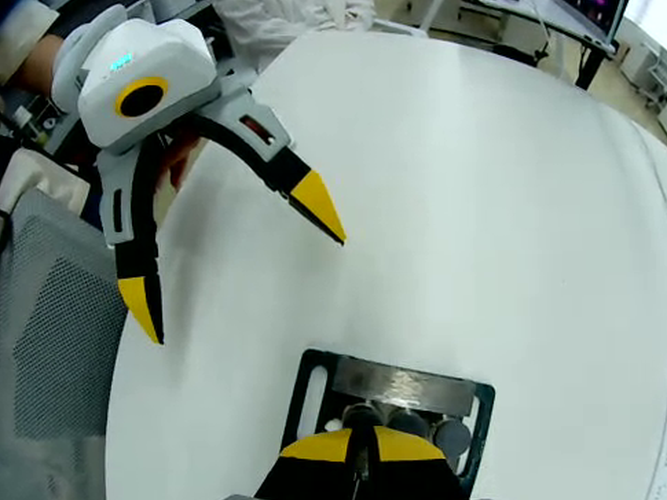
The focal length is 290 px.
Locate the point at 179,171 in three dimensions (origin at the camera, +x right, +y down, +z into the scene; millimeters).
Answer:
(-121, -65, 202)

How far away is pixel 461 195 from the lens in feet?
0.775

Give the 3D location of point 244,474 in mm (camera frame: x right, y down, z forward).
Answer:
(-70, 158, 158)

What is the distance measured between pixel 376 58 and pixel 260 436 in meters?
0.463

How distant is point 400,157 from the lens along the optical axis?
0.261 meters

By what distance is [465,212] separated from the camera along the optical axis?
229mm

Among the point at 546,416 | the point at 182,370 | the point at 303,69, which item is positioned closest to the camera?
the point at 546,416

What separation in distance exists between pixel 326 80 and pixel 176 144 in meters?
0.234

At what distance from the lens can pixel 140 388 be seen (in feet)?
0.637

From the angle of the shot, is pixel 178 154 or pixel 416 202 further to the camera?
pixel 416 202

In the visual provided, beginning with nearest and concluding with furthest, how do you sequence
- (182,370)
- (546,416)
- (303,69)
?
(546,416) < (182,370) < (303,69)

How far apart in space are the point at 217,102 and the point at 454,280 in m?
0.204

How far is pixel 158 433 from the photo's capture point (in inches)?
6.90

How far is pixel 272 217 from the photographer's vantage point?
0.246 meters

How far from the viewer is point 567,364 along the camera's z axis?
6.37 inches

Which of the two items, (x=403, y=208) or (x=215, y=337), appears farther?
(x=403, y=208)

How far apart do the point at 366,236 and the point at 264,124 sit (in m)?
0.115

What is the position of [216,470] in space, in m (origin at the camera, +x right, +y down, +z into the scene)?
(-0.093, 0.160, 0.160)

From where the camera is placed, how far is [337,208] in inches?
9.55

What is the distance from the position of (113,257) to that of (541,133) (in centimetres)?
48.7

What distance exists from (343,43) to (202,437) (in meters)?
0.538

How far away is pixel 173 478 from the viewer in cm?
15.7

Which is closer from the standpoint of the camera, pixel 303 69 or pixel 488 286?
pixel 488 286
